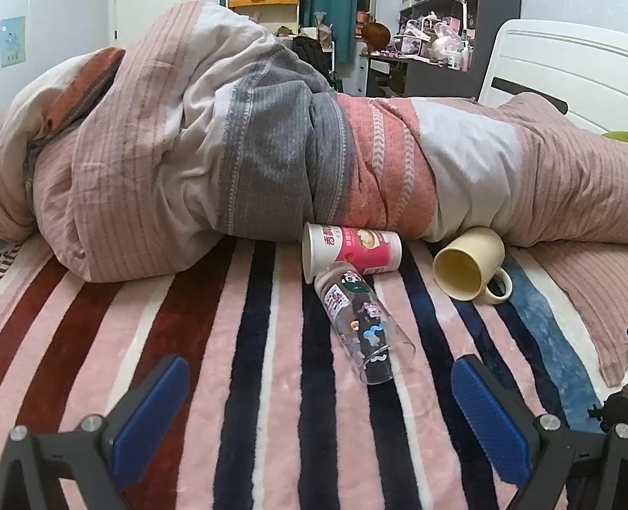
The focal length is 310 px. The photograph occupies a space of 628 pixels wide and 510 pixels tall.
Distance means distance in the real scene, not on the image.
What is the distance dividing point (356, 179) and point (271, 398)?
28.0 cm

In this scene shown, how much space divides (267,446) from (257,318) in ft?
0.519

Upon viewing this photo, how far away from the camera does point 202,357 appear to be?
309mm

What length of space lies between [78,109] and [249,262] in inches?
15.19

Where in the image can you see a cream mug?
(469, 265)

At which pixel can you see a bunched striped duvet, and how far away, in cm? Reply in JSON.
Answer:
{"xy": [220, 151], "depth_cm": 31.5}

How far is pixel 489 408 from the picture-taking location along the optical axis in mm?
77

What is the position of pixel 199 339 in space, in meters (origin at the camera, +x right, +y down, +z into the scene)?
(-0.131, 0.095, 0.330)

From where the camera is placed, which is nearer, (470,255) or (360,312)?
(360,312)

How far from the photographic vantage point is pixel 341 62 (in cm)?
246.7

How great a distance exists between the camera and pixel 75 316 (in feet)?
1.082

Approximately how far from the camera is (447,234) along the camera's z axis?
44.1 cm

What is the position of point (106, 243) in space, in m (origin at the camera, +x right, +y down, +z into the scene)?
(-0.250, -0.015, 0.315)

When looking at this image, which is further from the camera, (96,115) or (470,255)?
(470,255)

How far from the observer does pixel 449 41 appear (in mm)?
1264

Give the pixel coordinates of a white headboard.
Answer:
(600, 74)

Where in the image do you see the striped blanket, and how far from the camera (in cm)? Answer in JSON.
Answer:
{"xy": [271, 429], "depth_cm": 25.1}

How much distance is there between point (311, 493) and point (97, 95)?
1.966 ft

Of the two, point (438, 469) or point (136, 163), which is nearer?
point (438, 469)

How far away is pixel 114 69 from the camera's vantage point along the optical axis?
0.363 metres

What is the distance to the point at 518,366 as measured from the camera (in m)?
0.299
